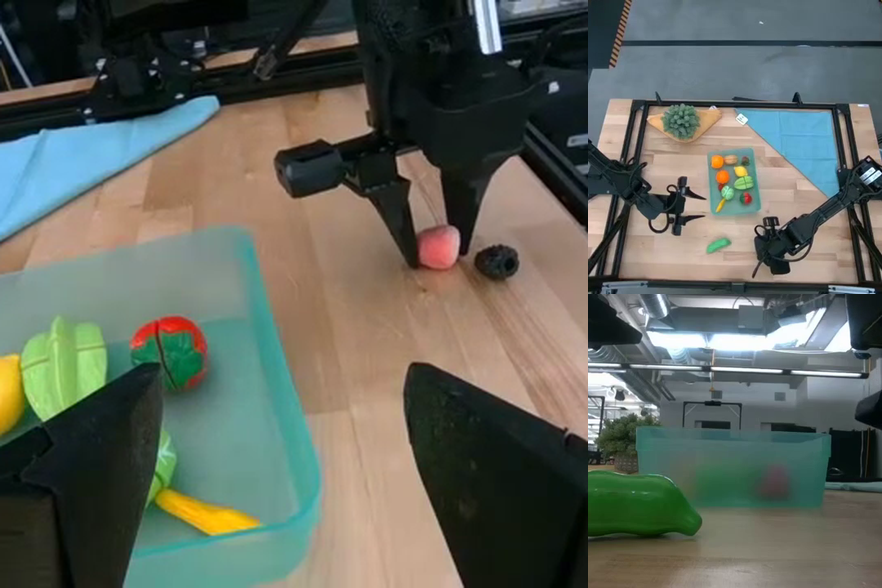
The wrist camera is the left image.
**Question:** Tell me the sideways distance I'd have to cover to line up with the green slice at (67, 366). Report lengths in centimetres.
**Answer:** Left by 10.4 cm

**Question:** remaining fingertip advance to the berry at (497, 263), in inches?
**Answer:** 8.8 in

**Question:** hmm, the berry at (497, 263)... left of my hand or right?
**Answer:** Right

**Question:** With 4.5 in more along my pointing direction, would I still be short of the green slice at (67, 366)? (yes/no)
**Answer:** Yes

